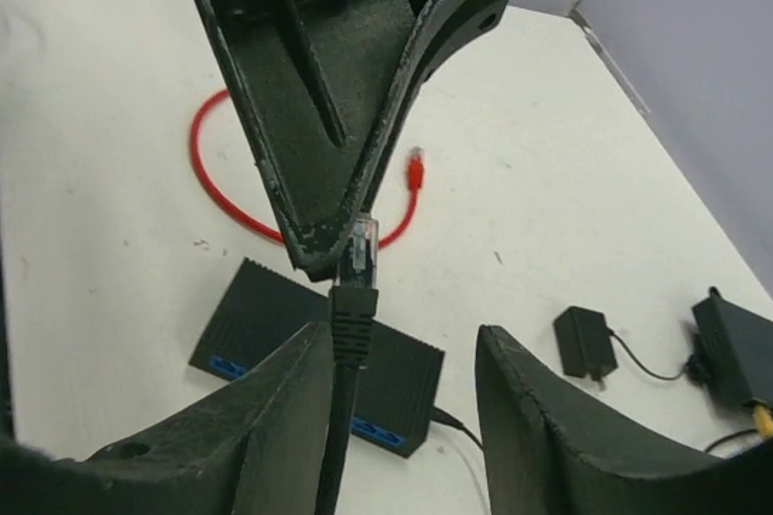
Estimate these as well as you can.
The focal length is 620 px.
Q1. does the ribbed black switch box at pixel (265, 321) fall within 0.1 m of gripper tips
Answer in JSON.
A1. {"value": false}

